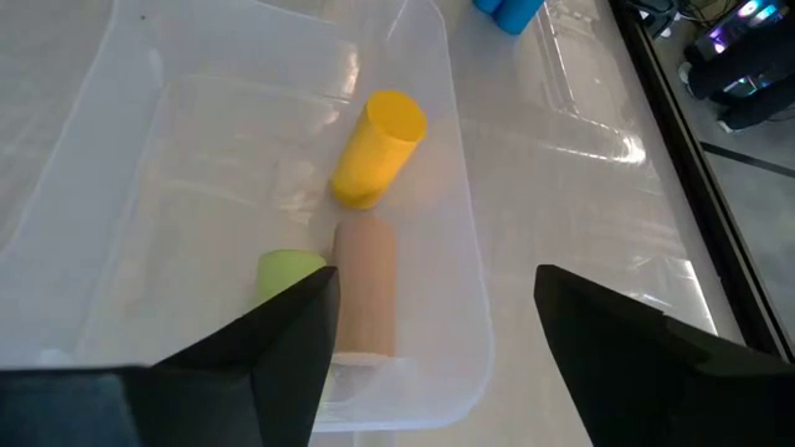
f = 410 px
Do you know how far the fingertips are from the tan cylinder at pixel (364, 288)?
Answer:
~6.6 cm.
Could you work out how far sideways the hand has to go to line up with the yellow cylinder at pixel (377, 148)?
Answer:
1.8 cm to the left.
I need the approach-axis distance from the fingertips to the yellow cylinder at pixel (377, 148).
Answer:
~8.5 cm.
In the gripper's camera frame: up or down to point at the yellow cylinder at pixel (377, 148)?
Answer:
Up.
